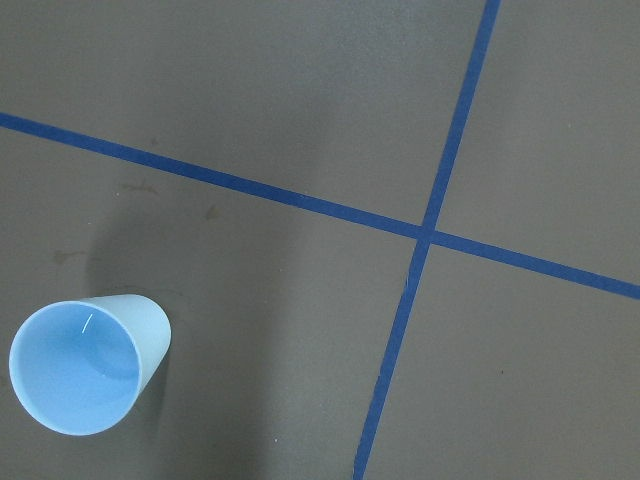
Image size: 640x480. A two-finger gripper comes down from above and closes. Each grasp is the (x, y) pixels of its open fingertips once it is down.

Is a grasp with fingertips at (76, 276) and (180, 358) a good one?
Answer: Yes

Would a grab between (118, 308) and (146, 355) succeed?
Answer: No

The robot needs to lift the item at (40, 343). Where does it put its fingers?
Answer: [[97, 281], [166, 383]]

